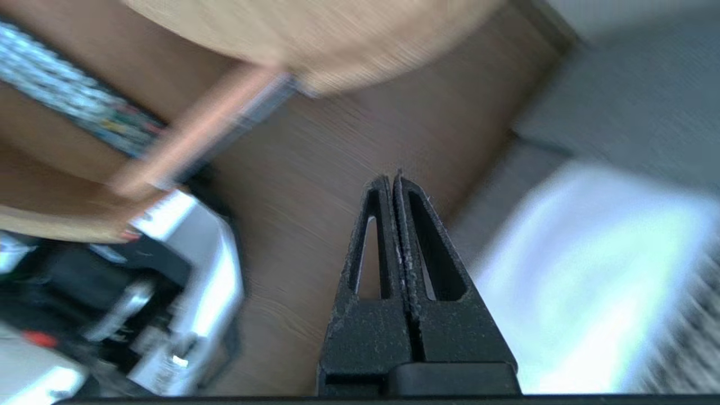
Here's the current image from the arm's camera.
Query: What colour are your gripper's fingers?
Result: My gripper's fingers are black.
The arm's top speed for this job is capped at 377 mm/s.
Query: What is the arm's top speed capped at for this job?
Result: The arm's top speed is capped at 377 mm/s.
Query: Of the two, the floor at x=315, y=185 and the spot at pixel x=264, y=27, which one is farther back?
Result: It's the floor at x=315, y=185.
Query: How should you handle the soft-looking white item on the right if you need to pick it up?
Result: I should pinch a loose part of it gently and lift slowly so it doesn't snag or drag.
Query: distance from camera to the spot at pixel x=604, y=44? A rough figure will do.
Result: It's about 714mm away.
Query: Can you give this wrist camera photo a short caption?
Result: Gripper above a cluttered room
